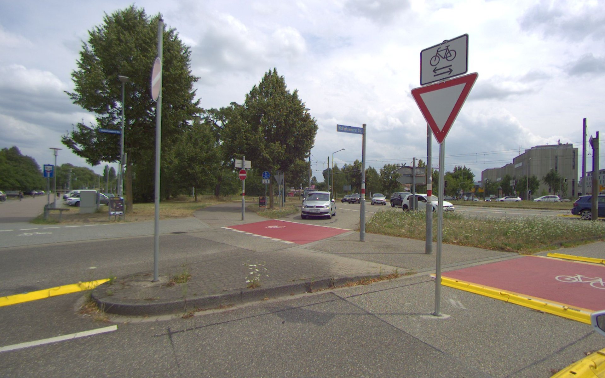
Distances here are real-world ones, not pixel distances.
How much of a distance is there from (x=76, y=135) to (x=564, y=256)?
21.6 meters

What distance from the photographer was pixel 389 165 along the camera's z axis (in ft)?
256

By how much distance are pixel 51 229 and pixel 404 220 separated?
45.5 ft

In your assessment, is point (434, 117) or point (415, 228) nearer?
point (434, 117)

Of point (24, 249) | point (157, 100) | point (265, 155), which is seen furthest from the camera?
point (265, 155)

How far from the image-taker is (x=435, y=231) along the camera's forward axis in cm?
1028

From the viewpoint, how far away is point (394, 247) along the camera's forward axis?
818cm

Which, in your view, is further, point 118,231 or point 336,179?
point 336,179

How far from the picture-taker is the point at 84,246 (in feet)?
25.8

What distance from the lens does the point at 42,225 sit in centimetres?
1225

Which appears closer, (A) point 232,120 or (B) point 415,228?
(B) point 415,228

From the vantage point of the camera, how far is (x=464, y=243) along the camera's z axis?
8856mm

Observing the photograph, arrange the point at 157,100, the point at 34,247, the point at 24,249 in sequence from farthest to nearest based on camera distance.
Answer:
1. the point at 34,247
2. the point at 24,249
3. the point at 157,100

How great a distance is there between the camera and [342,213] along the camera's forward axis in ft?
67.3

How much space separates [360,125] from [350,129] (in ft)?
1.50

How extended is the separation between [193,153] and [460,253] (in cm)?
3232

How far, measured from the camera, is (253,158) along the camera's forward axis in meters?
24.9

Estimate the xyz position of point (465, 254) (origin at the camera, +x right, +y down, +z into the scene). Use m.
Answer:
(3.85, 1.44, 7.43)

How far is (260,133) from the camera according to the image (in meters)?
23.7

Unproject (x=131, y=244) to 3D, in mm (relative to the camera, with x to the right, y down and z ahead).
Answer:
(-4730, 1387, 8453)

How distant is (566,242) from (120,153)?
18540 mm

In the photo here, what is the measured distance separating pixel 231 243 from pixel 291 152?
73.2 ft

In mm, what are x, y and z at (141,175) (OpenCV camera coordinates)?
(-20549, -1857, 39154)
